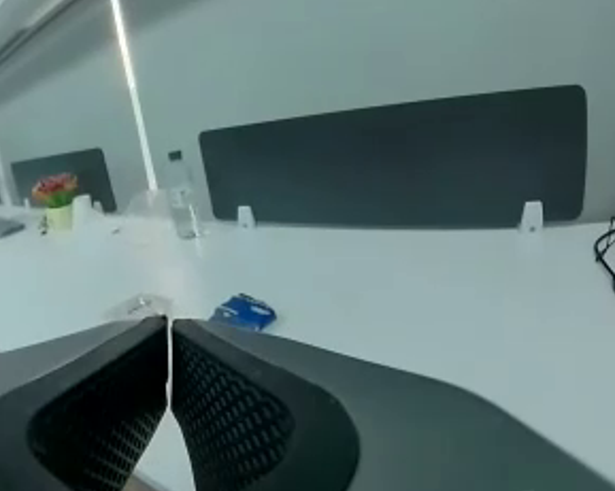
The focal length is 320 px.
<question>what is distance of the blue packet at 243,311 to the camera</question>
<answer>about 477 mm</answer>
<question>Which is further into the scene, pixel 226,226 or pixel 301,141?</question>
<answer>pixel 226,226</answer>
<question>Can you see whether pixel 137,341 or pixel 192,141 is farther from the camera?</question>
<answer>pixel 192,141</answer>
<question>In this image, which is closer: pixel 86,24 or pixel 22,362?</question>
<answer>pixel 22,362</answer>
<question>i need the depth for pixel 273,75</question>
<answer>about 888 mm</answer>
